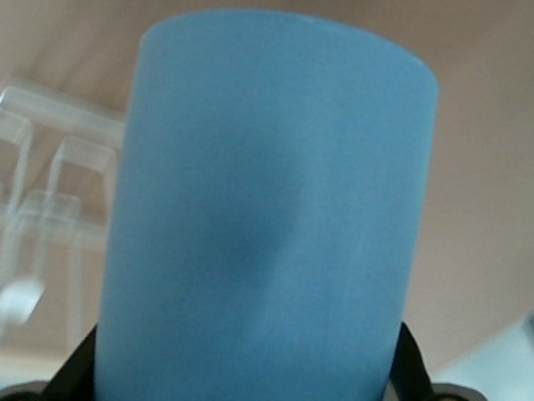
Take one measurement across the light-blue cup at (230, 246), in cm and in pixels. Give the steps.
Physical size: about 6.2 cm
Opposite edges: (111, 229), (409, 272)
Size in the image = sqrt((409 - 111)^2 + (272 - 229)^2) = 301 px
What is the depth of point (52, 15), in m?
0.370
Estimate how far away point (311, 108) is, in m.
0.099
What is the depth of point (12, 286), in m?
0.317
